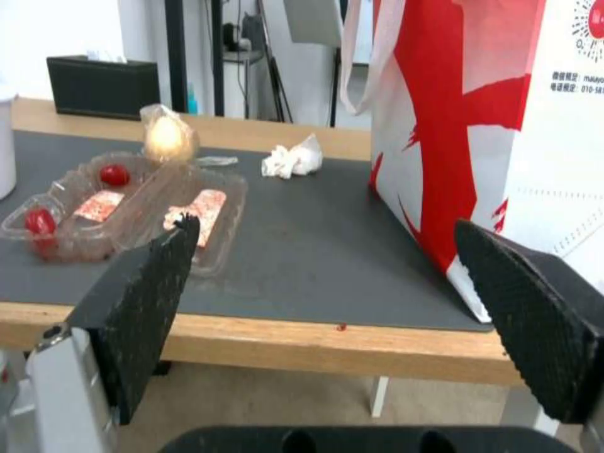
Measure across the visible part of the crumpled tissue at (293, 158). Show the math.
True size ≈ 11.5 cm
Edge pixels: (261, 169), (321, 150)
Size in pixels = √((321 − 261)² + (169 − 150)²) = 63 px
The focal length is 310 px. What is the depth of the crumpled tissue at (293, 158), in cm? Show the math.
Distance = focal length × true size ÷ size in pixels = 310 × 11.5 ÷ 63 = 56.6 cm
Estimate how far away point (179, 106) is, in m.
0.991
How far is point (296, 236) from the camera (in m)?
0.385
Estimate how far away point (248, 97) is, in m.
1.956
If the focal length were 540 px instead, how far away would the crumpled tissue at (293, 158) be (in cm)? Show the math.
Distance = focal length × true size ÷ size in pixels = 540 × 11.5 ÷ 63 = 98.6 cm
